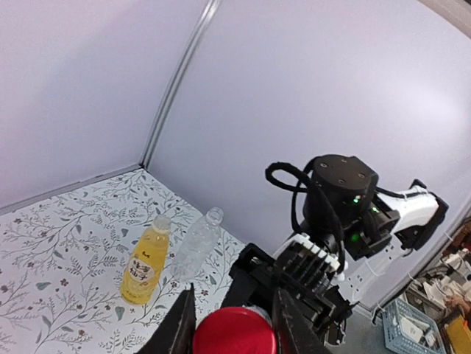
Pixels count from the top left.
If this photo were rotated 180 degrees, would the orange-filled bottle @ (141, 276) end up left of centre?
Answer:
no
To tow the orange-filled bottle @ (141, 276) over to the small round red plastic cap @ (232, 330), which way should the robot drag it, left or right?
Answer:
right
